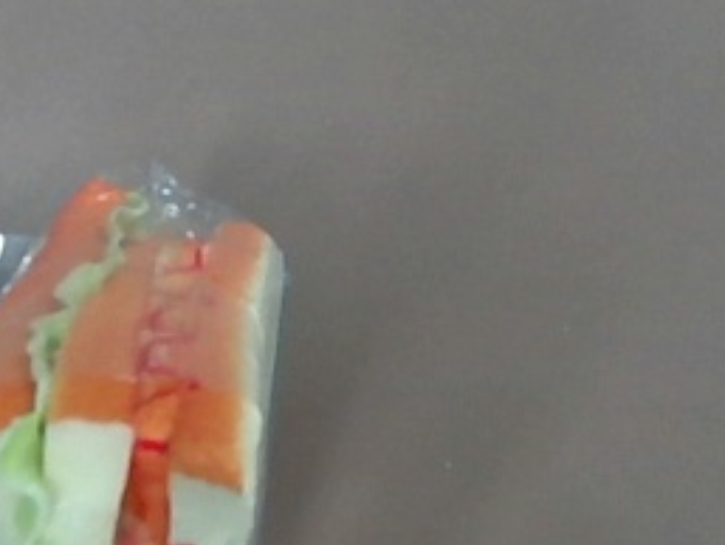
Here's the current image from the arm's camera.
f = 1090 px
Input: Which is farther away in this picture, pixel (514,258) or pixel (40,252)?
Output: pixel (514,258)
Input: Kindly provide the distance between pixel (40,252) and pixel (249,52).
Output: 21 cm
Input: Need depth of pixel (698,472) from the camera.
Output: 46 cm
Input: Give me the direct distance from pixel (514,258) to pixel (698,472).
Output: 12 cm
Input: What's the camera's distance to pixel (435,300)?
Output: 43 cm
Input: Distance between pixel (255,213) and pixel (435,300) please
Output: 8 cm
Input: Check whether the distance from the camera to pixel (249,52) is below 17 cm.
Output: no
